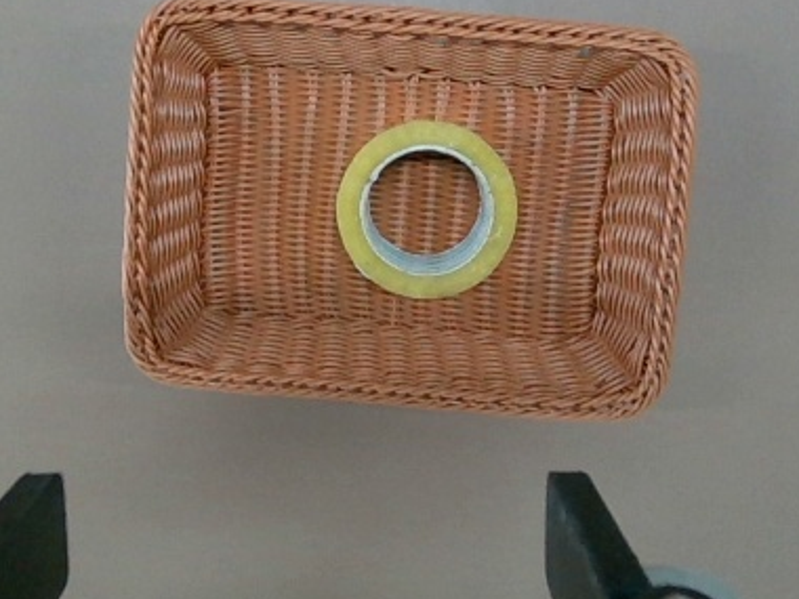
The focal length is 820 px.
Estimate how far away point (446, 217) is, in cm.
56.0
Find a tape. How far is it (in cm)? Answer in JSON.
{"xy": [444, 274], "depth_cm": 51.0}
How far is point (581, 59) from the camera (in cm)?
50.9
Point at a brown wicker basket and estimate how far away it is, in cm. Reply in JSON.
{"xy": [261, 95], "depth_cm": 55.4}
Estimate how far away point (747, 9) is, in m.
0.55
